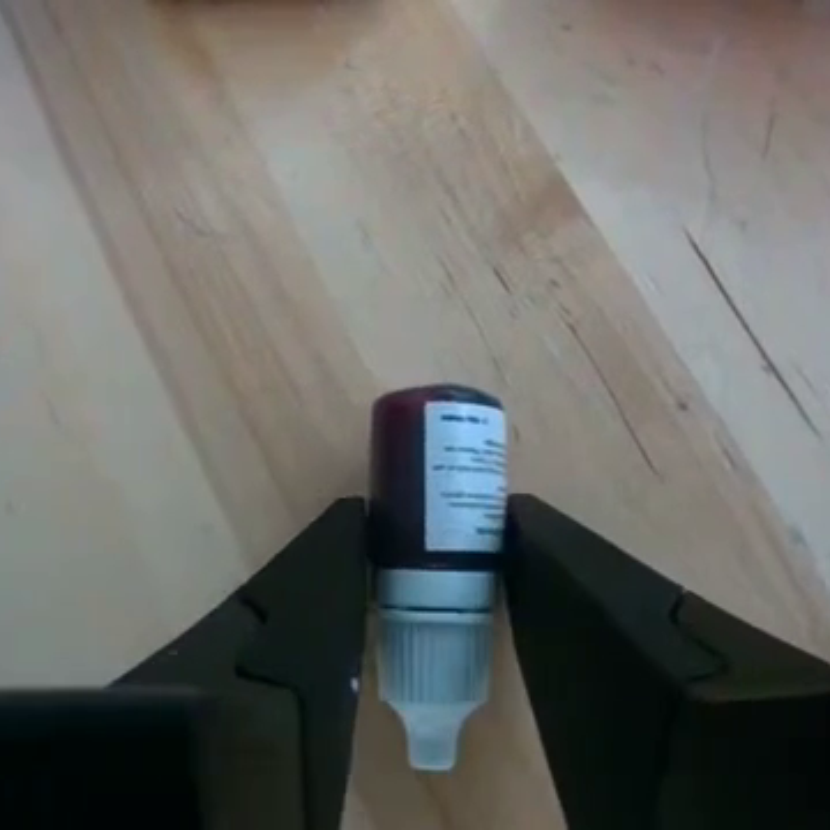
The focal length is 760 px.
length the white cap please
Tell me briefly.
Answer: 2.1 centimeters.
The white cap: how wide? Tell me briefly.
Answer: roughly 1.4 centimeters
